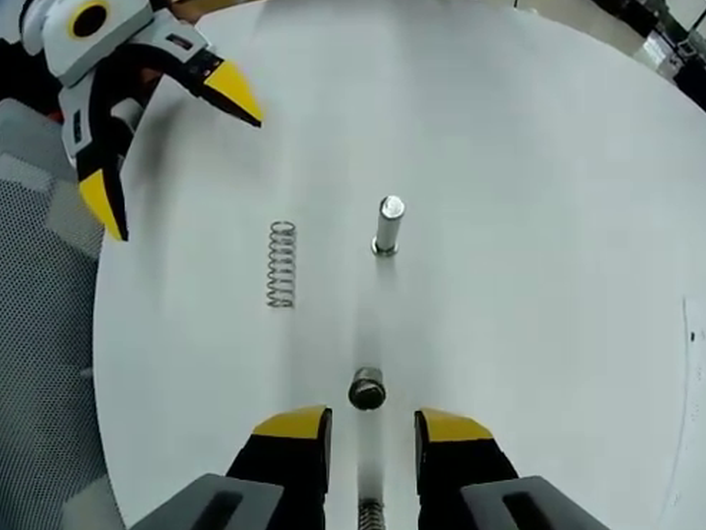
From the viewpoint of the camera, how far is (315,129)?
0.219 meters

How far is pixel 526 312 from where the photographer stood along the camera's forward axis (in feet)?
0.580

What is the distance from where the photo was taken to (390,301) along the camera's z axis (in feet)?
0.599

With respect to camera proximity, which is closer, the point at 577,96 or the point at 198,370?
the point at 198,370

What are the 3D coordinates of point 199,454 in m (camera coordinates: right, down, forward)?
(-0.108, 0.128, 0.159)

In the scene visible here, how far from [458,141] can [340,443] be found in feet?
0.755

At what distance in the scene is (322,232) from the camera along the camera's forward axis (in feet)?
0.643

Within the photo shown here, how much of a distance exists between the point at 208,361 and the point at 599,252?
304 mm

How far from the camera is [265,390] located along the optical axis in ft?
0.561

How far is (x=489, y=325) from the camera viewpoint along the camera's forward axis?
17.6 cm

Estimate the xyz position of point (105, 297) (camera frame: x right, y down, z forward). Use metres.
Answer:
(-0.209, 0.024, 0.191)

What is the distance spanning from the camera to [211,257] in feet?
0.639

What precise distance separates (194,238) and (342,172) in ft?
0.386

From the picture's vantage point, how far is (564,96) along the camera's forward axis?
0.231 metres

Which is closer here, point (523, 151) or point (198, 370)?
point (198, 370)

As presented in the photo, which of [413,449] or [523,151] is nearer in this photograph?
[413,449]
